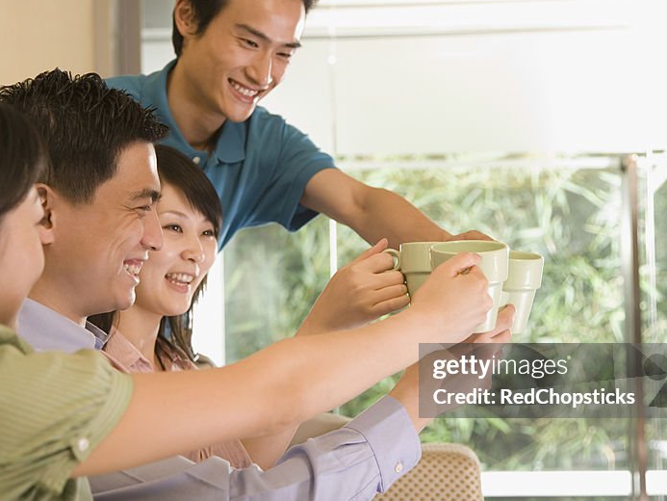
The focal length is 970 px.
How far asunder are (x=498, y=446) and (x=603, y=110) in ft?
3.40

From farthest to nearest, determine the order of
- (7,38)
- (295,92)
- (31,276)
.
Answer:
(295,92) > (7,38) > (31,276)

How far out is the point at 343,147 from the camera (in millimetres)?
2730

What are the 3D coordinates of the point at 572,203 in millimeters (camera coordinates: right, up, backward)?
(710, 139, -2905)

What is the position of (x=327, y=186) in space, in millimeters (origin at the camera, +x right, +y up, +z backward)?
(-11, 122, -1850)

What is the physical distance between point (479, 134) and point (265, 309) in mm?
780

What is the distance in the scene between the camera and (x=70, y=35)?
253cm

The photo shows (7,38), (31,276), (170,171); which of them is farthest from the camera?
(7,38)

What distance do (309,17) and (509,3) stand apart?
57 centimetres

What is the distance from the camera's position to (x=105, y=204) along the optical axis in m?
1.21

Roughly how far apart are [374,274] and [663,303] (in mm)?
1866

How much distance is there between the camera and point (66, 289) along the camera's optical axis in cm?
117

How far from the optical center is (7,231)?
833 millimetres

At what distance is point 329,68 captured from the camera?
2718mm

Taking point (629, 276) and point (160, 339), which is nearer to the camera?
point (160, 339)

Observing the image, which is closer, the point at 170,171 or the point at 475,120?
the point at 170,171

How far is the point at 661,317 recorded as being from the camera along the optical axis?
2.78m

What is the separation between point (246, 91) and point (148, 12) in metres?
0.98

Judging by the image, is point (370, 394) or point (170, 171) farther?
point (370, 394)

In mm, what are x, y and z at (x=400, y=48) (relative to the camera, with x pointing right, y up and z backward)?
(191, 571, -2767)

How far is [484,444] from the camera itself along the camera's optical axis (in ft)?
9.64

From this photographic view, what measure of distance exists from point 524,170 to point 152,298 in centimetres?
153

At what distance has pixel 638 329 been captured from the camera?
9.23ft
